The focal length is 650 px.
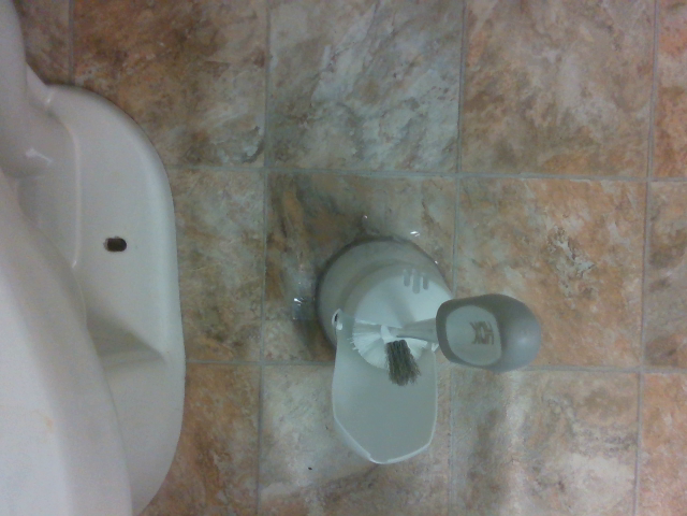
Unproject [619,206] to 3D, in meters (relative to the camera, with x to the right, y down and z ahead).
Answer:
(0.277, -0.046, 0.661)

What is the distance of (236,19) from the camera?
64.2 cm

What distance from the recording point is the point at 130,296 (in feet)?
2.067

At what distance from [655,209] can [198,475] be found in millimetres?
531

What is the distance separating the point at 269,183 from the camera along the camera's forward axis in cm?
65.0

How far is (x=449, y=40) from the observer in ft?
2.128

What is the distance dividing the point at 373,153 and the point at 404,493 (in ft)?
1.136

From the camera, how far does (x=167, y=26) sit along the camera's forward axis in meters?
0.641

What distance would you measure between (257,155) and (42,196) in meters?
0.205

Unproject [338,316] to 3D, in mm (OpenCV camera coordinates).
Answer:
(-6, 57, 574)

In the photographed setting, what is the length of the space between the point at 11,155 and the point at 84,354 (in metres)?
0.305

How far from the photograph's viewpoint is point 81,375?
332mm

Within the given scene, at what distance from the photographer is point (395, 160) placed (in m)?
0.653

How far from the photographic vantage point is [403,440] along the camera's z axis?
517 millimetres

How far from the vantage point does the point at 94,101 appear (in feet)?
2.071

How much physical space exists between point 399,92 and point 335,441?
356 millimetres

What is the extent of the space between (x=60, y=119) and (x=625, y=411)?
62.6 cm

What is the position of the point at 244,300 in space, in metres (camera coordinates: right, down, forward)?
(-0.101, 0.048, 0.653)
